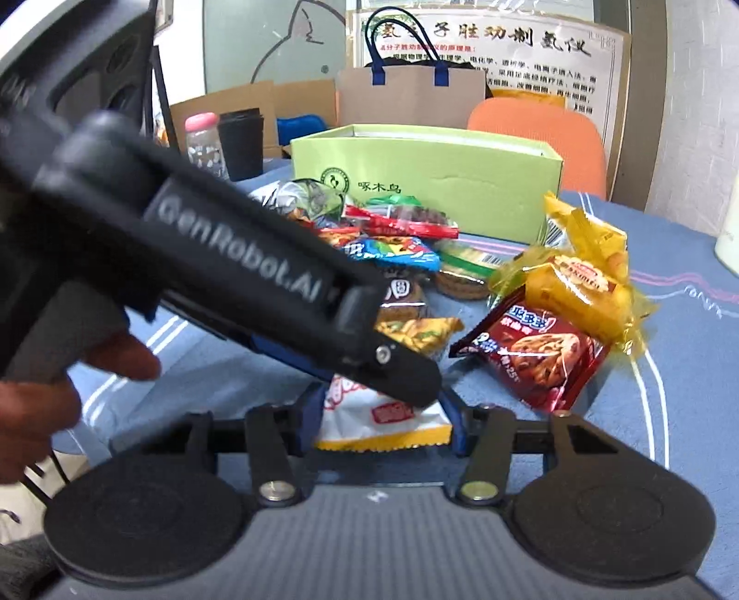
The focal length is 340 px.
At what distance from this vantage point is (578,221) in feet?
0.68

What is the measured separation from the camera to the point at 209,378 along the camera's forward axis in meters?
0.18

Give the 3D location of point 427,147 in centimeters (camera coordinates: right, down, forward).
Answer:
(4.3, -15.1, 29.8)

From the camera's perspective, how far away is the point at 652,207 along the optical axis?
2.707 feet

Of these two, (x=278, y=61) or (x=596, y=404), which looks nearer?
(x=596, y=404)

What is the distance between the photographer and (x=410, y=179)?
323 millimetres

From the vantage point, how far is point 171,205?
4.8cm

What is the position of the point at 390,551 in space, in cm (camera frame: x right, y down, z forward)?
(0.1, 3.6, 4.2)

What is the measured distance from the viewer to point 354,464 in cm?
13.9

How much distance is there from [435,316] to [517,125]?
27.55 inches

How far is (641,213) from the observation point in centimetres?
44.1

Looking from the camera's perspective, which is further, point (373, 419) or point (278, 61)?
point (278, 61)

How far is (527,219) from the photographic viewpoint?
0.992 ft

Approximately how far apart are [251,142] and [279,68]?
3.273 feet

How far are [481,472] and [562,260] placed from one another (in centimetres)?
18.8

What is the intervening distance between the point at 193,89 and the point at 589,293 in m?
1.97

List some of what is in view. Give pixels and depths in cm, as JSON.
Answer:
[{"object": "pink-capped bottle", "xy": [203, 143], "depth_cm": 54.2}, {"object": "wall poster", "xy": [485, 51], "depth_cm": 85.1}, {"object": "brown paper bag", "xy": [411, 97], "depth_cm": 82.6}, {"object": "black cup", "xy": [240, 143], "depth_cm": 50.4}, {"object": "white-and-yellow snack bag", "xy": [384, 420], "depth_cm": 11.9}, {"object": "orange chair", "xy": [554, 129], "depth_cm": 66.2}]

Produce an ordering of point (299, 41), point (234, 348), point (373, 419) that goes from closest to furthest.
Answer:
point (373, 419)
point (234, 348)
point (299, 41)
